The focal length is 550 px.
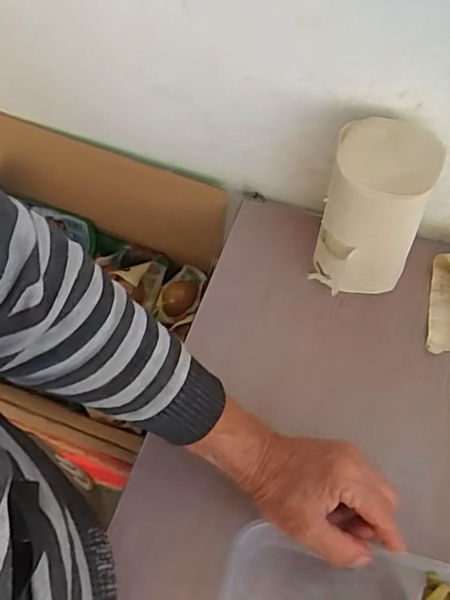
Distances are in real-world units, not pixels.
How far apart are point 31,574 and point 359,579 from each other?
221 millimetres

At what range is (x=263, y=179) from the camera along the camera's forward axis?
0.553 metres

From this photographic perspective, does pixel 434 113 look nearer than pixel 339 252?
Yes

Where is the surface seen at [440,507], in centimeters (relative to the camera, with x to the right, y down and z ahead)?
(17.2, 16.5, 42.4)

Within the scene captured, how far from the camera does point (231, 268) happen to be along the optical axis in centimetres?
51.8

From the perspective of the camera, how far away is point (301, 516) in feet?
1.186

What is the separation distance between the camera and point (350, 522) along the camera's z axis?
384 mm

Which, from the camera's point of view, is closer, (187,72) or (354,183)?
(354,183)

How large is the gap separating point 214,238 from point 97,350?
31.0cm

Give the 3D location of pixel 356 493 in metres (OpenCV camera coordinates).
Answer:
(0.088, 0.130, 0.361)

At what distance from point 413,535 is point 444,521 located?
0.027m

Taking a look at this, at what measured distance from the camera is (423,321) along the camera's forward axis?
474 mm

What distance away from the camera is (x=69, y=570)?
1.065ft

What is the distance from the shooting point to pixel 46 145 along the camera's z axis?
0.611 meters

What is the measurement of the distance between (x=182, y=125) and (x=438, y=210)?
256 millimetres

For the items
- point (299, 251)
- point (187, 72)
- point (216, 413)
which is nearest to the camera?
point (216, 413)

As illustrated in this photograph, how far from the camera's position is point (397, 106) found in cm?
41.4

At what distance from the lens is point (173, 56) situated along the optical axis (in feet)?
1.517

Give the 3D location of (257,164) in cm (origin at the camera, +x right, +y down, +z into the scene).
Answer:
(3.2, -13.4, 53.9)

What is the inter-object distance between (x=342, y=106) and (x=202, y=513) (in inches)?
13.28

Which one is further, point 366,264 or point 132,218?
point 132,218

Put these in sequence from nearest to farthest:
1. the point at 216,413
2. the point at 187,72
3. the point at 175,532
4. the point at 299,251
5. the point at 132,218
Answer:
the point at 216,413 < the point at 175,532 < the point at 187,72 < the point at 299,251 < the point at 132,218

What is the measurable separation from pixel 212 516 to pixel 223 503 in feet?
0.040
